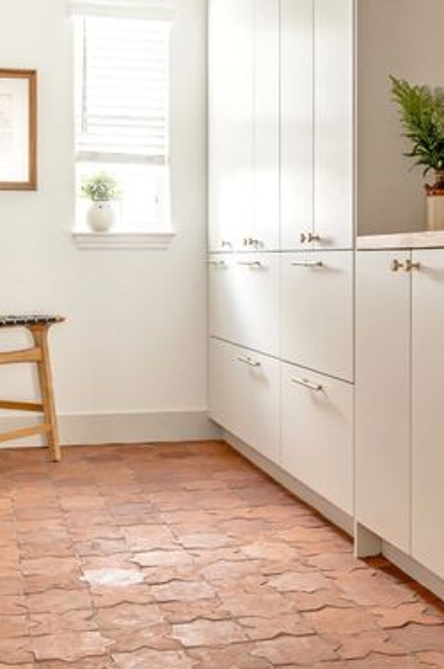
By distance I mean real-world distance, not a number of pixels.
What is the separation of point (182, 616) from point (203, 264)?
2.74 m

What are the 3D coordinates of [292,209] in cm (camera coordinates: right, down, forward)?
(24, -42, 355)

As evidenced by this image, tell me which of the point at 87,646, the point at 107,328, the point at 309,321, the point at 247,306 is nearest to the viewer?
the point at 87,646

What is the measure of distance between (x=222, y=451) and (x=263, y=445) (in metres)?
0.75

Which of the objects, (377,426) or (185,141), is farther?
(185,141)

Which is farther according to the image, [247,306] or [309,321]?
[247,306]

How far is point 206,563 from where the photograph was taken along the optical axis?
2.94 meters

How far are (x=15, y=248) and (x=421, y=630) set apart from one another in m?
3.03

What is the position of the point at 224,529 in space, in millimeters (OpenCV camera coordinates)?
(10, 592, 3311)

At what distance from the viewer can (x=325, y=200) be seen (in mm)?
3182

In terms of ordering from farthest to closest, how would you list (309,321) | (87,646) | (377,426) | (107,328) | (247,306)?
(107,328), (247,306), (309,321), (377,426), (87,646)

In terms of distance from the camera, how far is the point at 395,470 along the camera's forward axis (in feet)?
8.91

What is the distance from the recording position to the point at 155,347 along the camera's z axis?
5021 millimetres

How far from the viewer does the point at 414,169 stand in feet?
9.71

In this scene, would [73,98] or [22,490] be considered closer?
[22,490]

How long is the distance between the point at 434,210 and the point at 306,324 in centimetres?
80

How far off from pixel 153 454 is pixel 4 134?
62.4 inches

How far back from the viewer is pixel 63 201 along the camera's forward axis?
16.1 feet

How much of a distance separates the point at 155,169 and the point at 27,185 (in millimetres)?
604

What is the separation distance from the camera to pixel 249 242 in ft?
13.4

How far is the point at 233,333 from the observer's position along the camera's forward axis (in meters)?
4.48

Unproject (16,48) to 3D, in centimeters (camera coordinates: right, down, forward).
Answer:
(-93, -129, 481)

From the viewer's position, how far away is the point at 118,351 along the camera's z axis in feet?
16.4
